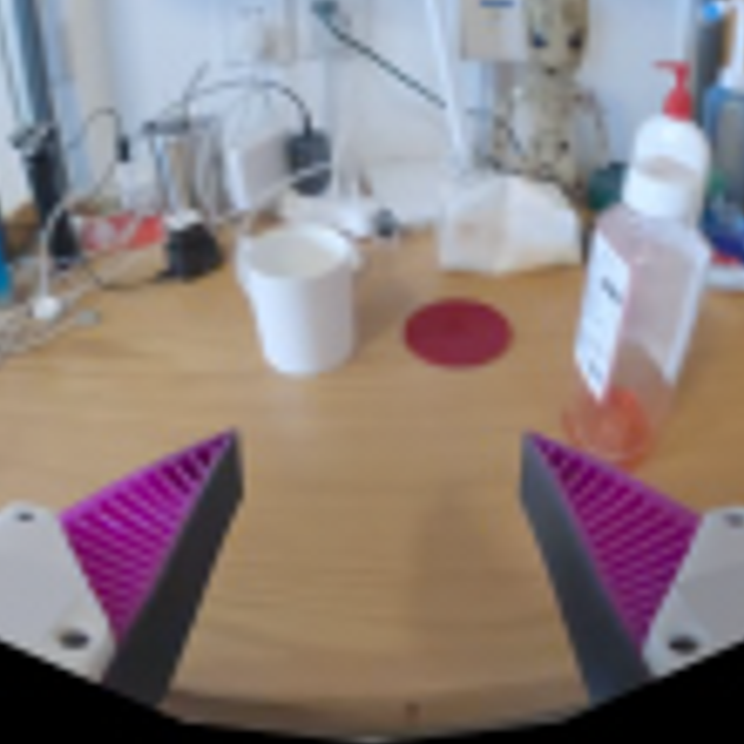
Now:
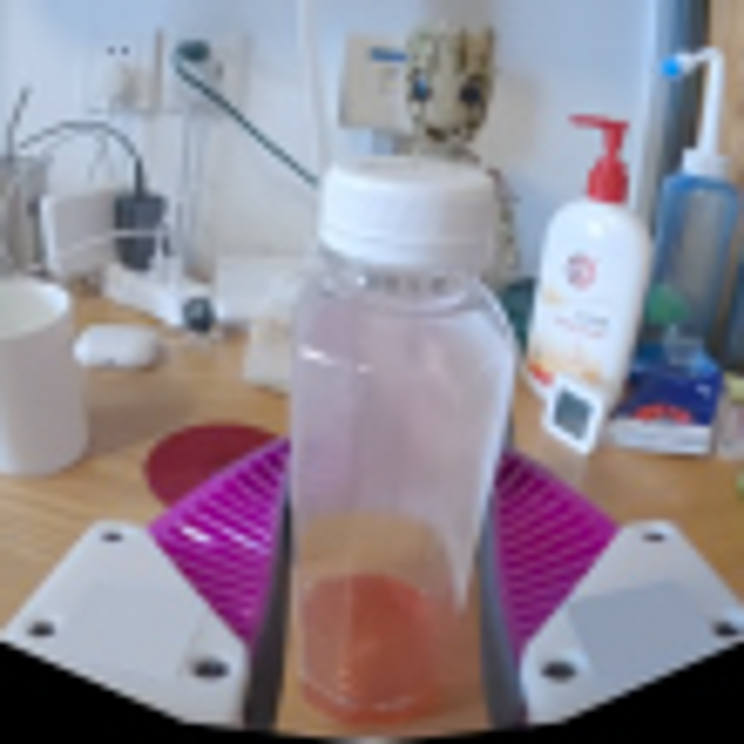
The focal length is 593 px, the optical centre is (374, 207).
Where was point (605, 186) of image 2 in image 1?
[676, 107]
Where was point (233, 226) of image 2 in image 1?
[370, 145]
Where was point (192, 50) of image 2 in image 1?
[324, 6]
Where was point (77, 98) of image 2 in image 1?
[218, 56]
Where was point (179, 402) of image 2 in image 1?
[399, 293]
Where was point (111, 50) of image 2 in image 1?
[246, 12]
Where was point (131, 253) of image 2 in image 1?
[308, 183]
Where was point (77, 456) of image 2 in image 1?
[353, 348]
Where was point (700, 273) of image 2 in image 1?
[735, 157]
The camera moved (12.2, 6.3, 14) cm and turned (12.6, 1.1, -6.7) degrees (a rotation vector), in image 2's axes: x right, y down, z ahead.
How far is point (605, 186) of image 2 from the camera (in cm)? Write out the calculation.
Match in image 1: (676, 107)
Lens distortion: too large to triangulate
Depth by eye ~ 34.1 cm
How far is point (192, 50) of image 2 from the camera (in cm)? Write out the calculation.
Match in image 1: (324, 6)
Lens distortion: too large to triangulate
Depth by eye ~ 53.2 cm
